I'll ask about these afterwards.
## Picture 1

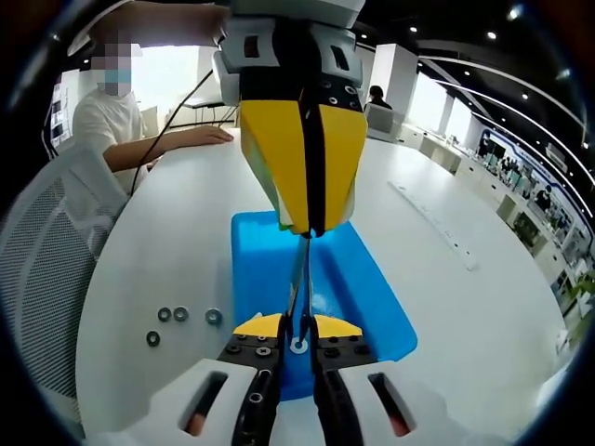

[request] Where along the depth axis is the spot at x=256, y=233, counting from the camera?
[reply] 20.3 cm.
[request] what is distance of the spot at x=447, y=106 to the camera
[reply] 325.7 cm.
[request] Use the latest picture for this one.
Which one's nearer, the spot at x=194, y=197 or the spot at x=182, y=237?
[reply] The spot at x=182, y=237.
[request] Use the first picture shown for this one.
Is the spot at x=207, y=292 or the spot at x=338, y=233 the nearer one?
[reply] The spot at x=207, y=292.
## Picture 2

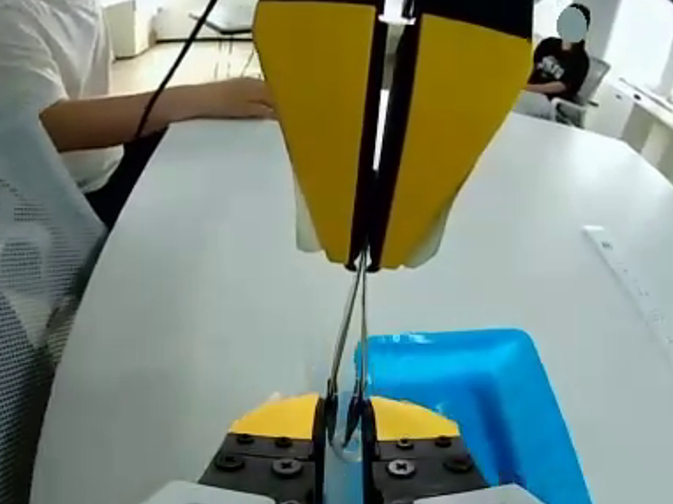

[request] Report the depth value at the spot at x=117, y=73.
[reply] 270.4 cm.
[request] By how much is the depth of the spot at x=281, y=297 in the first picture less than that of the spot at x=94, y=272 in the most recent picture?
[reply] 9.9 cm.
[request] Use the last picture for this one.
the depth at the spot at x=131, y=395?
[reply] 21.0 cm.
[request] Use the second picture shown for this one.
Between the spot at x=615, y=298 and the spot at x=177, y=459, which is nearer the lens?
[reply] The spot at x=177, y=459.
